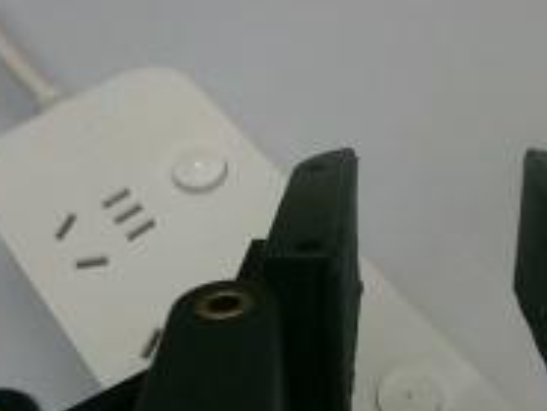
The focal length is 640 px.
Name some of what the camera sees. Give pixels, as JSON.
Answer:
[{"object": "unlabelled power strip", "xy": [217, 267]}]

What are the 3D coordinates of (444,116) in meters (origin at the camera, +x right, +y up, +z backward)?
(0.063, 0.033, -0.229)

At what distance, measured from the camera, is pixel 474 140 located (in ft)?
0.72

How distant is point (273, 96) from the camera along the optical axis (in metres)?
0.24

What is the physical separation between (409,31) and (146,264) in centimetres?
14.8

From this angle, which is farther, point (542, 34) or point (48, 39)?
point (48, 39)

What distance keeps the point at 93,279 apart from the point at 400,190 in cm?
9.9

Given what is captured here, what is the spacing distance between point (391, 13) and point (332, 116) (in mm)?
61

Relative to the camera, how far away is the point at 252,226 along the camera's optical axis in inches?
6.85

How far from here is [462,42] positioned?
24.9cm

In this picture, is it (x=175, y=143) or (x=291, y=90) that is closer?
(x=175, y=143)

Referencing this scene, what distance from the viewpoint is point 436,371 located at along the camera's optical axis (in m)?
0.14

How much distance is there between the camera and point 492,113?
8.92 inches

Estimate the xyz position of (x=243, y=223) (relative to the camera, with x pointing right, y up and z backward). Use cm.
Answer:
(-0.7, -0.5, -17.5)

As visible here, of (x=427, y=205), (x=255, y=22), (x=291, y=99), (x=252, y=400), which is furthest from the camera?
(x=255, y=22)

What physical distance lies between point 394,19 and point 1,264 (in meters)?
0.17

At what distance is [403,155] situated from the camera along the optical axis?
221 millimetres

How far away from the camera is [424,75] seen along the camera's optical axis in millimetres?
241
